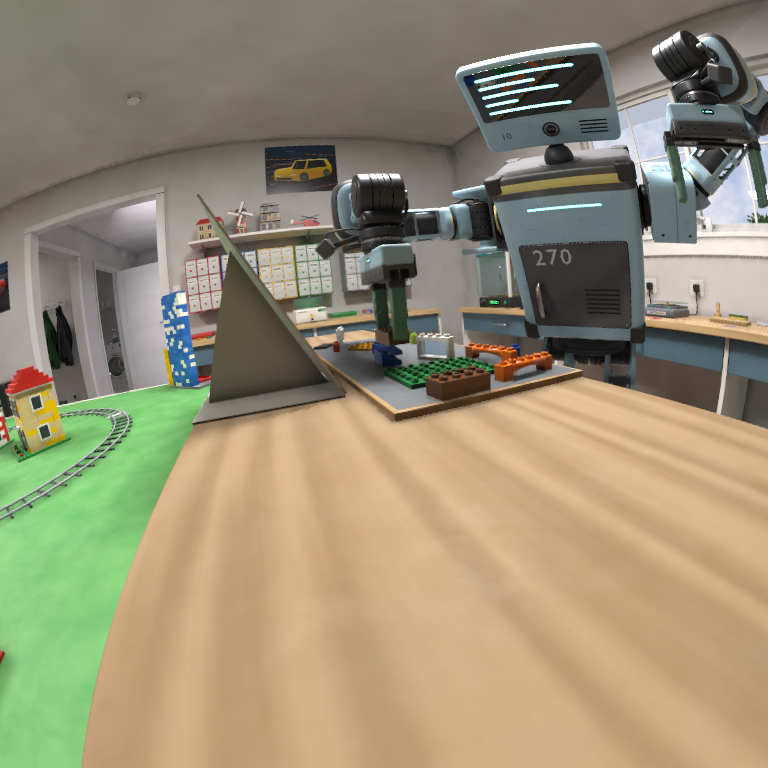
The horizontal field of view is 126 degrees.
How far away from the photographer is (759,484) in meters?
0.12

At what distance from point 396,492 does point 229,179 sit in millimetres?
3053

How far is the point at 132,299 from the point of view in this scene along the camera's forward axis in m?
4.42

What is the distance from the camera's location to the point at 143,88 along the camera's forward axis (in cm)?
118.5

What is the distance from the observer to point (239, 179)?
2380mm

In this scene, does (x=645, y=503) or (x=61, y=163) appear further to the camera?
(x=61, y=163)

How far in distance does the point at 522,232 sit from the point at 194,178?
9.096ft

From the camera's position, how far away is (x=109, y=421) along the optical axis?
27.11 inches

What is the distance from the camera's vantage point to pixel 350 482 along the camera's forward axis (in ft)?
0.73

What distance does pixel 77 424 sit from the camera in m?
0.68

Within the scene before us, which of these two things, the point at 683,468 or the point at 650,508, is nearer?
the point at 650,508

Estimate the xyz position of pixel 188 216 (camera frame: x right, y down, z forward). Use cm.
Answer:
(-158.6, -135.9, 230.5)

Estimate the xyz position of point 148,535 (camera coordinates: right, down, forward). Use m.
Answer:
(-0.142, 0.091, 0.164)

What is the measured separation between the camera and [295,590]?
0.428 feet

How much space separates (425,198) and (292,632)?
11.227 feet

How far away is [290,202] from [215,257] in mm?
787

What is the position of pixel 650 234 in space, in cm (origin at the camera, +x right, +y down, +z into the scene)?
(149.3, -83.7, 143.3)

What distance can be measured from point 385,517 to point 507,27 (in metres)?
2.31

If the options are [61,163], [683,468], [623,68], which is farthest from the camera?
[61,163]

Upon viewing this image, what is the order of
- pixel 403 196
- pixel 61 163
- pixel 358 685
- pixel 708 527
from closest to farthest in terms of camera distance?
pixel 358 685, pixel 708 527, pixel 403 196, pixel 61 163

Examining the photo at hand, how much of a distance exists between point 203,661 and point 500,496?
0.563 ft

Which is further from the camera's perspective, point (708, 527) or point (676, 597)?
point (708, 527)

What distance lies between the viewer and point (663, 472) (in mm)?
173
